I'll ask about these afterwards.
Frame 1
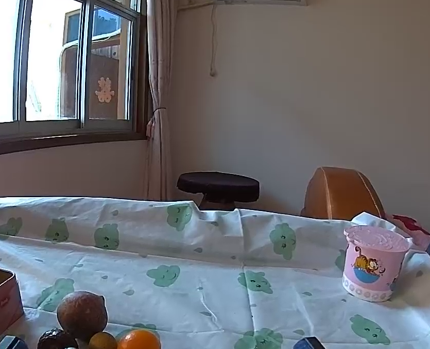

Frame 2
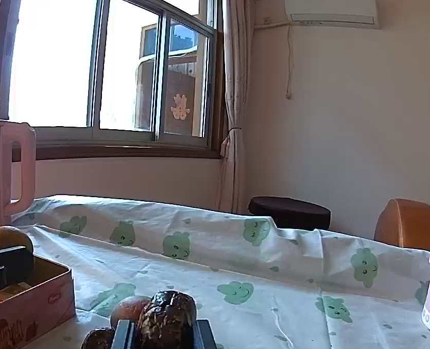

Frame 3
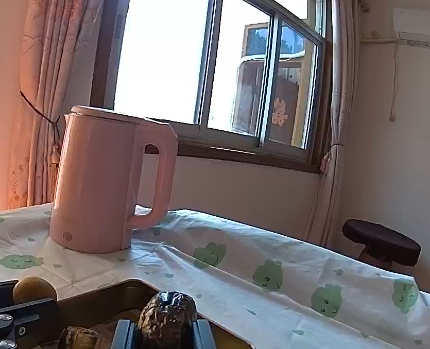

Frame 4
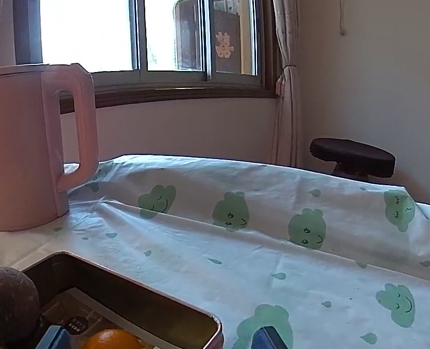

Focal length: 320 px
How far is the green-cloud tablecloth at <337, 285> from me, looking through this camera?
around 26.9 cm
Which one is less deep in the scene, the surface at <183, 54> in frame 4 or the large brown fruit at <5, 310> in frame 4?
the large brown fruit at <5, 310> in frame 4
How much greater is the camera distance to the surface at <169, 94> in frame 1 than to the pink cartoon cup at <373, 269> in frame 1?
around 235.5 cm
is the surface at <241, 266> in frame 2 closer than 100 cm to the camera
yes
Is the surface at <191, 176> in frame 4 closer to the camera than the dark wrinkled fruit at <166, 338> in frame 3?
no
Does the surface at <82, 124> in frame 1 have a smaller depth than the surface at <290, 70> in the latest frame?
yes
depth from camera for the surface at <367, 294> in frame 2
around 38.5 cm
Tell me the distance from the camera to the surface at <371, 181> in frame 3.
around 235.2 cm
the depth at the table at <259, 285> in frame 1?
around 40.5 cm
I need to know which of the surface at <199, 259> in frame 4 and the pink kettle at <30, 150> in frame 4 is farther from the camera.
the pink kettle at <30, 150> in frame 4
